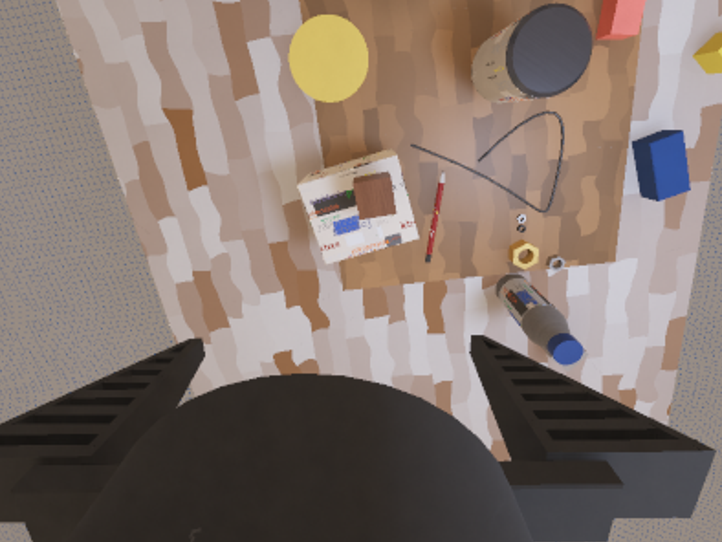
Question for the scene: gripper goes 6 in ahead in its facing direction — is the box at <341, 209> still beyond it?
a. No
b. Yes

b

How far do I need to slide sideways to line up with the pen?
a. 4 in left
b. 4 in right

b

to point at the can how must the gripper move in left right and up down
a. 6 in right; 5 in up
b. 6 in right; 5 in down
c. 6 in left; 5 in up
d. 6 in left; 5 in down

a

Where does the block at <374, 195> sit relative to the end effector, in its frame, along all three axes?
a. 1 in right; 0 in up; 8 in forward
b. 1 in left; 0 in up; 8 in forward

a

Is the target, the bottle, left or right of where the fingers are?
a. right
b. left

a

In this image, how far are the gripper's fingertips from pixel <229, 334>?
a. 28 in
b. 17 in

b

